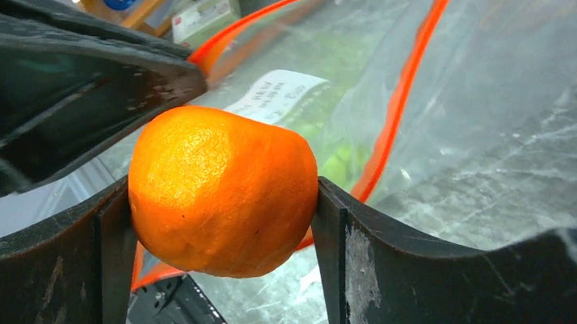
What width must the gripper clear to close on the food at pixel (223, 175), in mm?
65 mm

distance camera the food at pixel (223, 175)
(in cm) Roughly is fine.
11 cm

